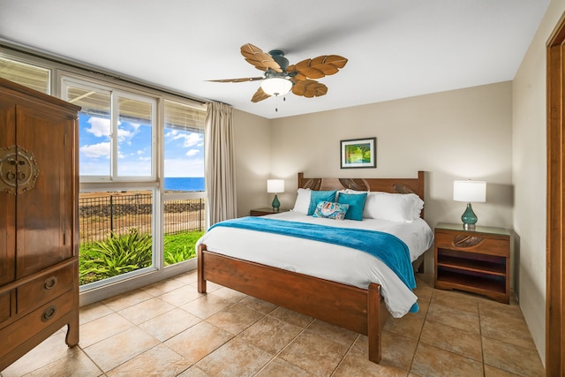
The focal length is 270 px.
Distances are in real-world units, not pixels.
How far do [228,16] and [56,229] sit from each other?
78.0 inches

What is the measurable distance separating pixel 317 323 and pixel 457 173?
2.64 metres

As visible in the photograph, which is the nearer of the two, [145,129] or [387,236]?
[387,236]

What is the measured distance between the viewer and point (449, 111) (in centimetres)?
355

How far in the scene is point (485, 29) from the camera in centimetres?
213

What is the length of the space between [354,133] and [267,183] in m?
1.81

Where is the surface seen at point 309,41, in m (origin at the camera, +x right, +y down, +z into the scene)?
(0.23, -1.25, 2.31)

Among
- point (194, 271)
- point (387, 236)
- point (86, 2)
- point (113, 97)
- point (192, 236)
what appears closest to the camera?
point (86, 2)

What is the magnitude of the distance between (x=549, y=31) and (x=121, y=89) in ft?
12.6

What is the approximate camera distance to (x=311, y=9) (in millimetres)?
1876

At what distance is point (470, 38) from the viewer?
89.0 inches

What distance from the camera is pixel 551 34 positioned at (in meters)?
1.72

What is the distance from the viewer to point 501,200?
326 cm

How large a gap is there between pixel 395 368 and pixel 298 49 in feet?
8.60

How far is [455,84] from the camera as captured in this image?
11.0 feet

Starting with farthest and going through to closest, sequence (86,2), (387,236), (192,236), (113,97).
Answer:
(192,236) > (113,97) > (387,236) > (86,2)

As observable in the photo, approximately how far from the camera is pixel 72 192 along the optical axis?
6.93 ft

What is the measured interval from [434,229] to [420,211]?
56 centimetres

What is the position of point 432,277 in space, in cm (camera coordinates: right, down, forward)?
(195, 116, 354)

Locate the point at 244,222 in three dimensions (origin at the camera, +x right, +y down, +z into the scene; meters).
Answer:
(-0.43, 0.38, 3.08)

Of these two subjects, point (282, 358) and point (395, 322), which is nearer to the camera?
point (282, 358)

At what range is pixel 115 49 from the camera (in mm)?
2453

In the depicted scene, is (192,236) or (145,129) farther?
(192,236)
